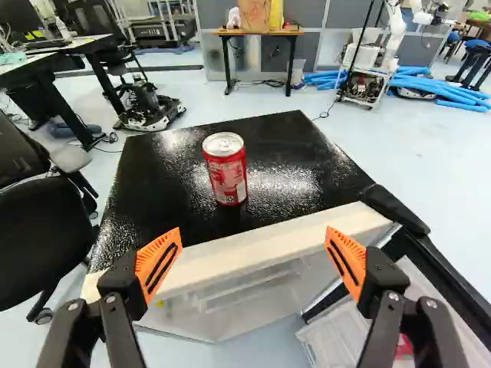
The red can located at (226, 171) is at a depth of 245 mm.
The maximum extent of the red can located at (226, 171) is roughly 112 mm.
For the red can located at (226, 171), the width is 50 mm.
